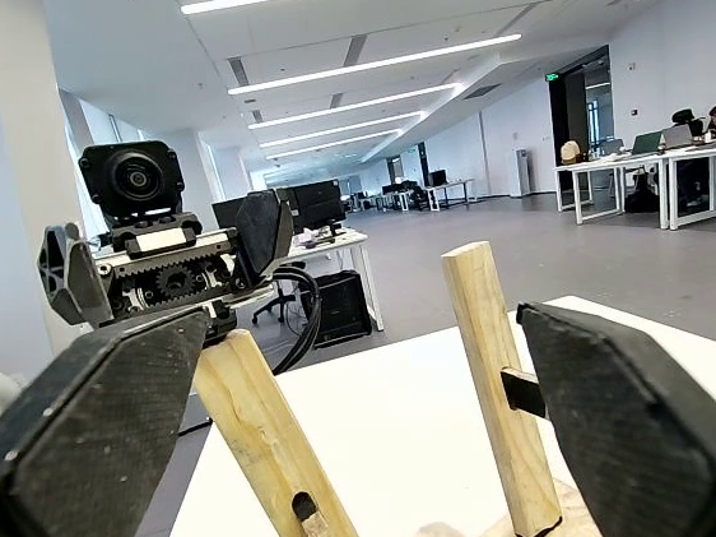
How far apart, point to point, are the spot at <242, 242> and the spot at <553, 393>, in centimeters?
16.2cm
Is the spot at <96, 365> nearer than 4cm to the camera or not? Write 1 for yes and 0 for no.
0
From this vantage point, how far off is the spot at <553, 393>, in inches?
3.2in
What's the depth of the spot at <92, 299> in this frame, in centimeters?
16.7cm
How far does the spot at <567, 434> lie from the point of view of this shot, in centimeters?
8.0cm
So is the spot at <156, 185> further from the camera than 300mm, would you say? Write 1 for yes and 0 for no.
0
